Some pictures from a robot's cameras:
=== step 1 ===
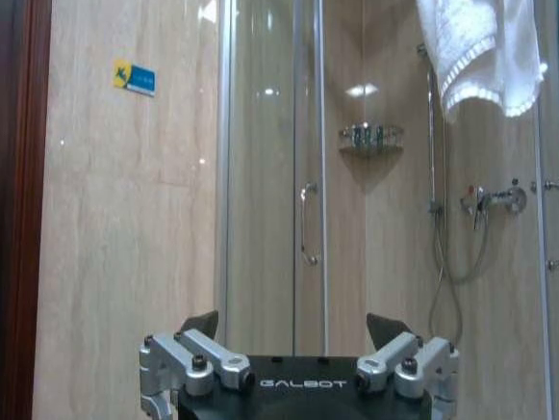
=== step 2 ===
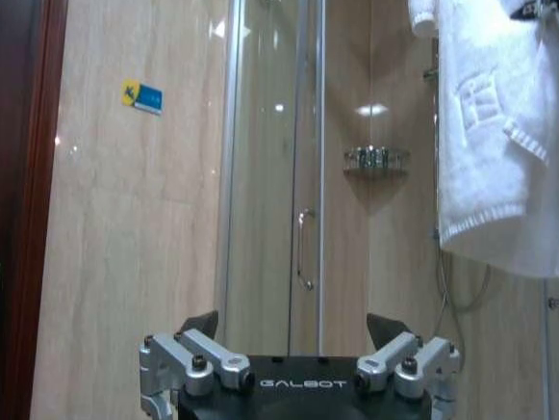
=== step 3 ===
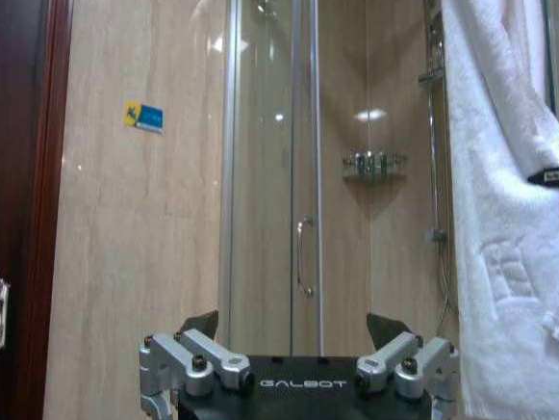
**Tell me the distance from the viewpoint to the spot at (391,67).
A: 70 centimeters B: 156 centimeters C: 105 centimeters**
B

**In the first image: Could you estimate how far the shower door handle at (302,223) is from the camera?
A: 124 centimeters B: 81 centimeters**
B

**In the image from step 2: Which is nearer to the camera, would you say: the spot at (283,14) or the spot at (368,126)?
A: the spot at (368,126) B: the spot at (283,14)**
B

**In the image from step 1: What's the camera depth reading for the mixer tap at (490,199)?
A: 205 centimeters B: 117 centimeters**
B

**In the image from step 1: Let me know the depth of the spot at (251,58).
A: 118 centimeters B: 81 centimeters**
A

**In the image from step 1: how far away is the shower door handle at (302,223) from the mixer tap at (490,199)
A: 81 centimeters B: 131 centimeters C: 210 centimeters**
A

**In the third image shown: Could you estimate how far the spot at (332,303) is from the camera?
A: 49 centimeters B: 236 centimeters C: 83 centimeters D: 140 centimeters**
D

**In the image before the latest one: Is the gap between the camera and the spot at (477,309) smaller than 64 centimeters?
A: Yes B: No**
B

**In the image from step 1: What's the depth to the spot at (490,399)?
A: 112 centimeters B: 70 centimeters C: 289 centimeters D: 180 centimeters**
A

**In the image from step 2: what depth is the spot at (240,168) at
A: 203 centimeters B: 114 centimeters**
B

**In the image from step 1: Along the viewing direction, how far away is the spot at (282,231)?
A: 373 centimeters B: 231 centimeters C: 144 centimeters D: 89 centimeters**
D

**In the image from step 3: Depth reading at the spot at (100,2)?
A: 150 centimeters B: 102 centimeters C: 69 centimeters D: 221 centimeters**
B

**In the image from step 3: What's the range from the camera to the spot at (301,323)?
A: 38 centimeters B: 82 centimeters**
B

